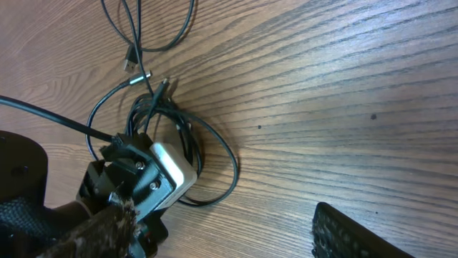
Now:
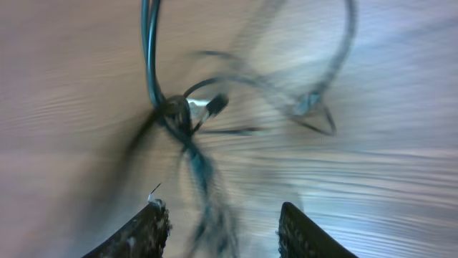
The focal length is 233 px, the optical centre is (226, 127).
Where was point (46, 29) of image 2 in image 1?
[29, 34]
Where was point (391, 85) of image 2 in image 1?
[272, 82]
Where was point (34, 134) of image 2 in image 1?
[38, 123]
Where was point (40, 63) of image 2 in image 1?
[31, 63]
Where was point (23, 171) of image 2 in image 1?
hidden
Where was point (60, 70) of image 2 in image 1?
[43, 70]
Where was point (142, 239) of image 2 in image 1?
on the gripper
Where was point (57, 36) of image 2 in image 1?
[37, 39]
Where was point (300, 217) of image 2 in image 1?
on the gripper
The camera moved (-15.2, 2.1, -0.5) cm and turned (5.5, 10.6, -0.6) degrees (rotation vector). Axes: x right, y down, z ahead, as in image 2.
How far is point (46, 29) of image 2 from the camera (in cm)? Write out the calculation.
Match in image 1: (29, 34)
Lens distortion: small
With the camera's turn undone = (29, 34) rotated by (-5.5, -10.6, 0.6) degrees = (-48, 41)
Shift in x = -48 − 46 = -94 px
Pixels from centre = -48 − 226 = -274 px
Depth = (focal length × move right − pixels from centre × move ahead) / shift = (233 × (-15.2) − (-274) × (-0.5)) / (-94) = (-3541.6 − 137) / (-94) = -3678.6 / (-94) = 39.1 cm
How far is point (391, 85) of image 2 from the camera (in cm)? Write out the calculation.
Match in image 1: (272, 82)
Lens distortion: small
With the camera's turn undone = (272, 82) rotated by (-5.5, -10.6, 0.6) degrees = (228, 106)
Shift in x = 228 − 391 = -163 px
Pixels from centre = 228 − 226 = 2 px
Depth = (focal length × move right − pixels from centre × move ahead) / shift = (233 × (-15.2) − 2 × (-0.5)) / (-163) = (-3541.6 − (-1)) / (-163) = -3540.6 / (-163) = 21.7 cm
